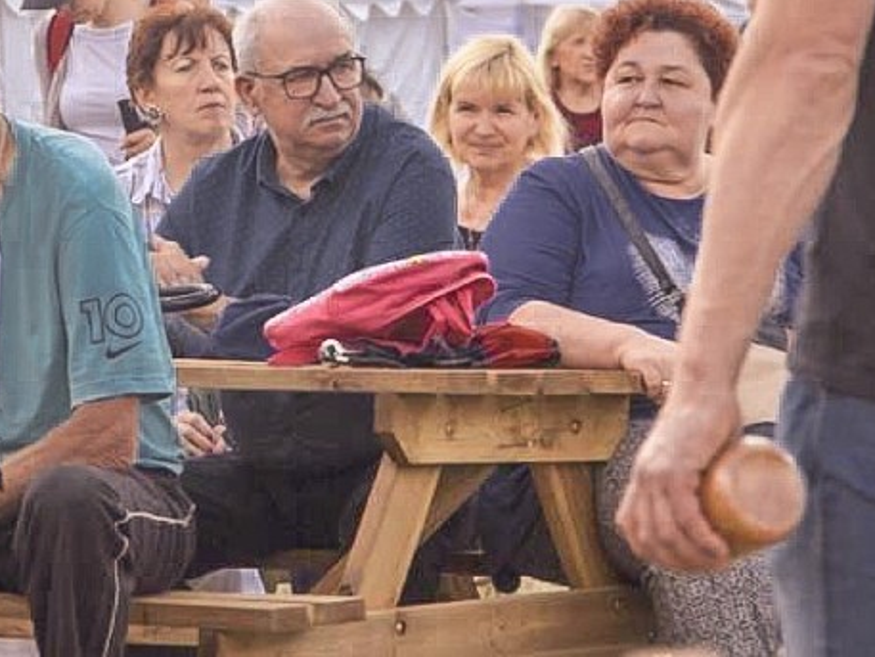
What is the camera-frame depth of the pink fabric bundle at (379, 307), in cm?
928.7
